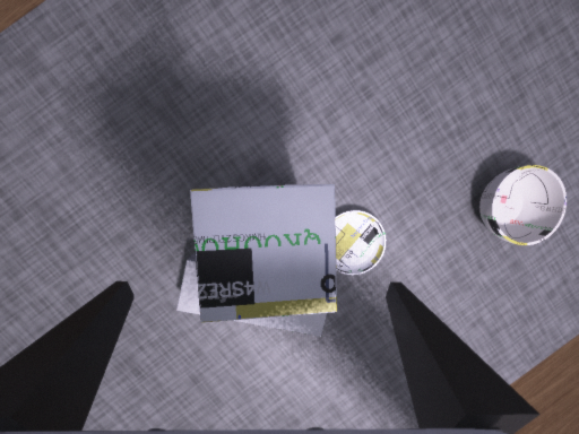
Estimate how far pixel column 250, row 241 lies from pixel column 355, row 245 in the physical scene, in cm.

19

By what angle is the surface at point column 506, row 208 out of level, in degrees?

0

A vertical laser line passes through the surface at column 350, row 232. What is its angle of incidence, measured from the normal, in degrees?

0

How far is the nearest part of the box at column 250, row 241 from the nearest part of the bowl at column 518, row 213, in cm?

20

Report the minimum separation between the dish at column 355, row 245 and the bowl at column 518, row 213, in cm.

11

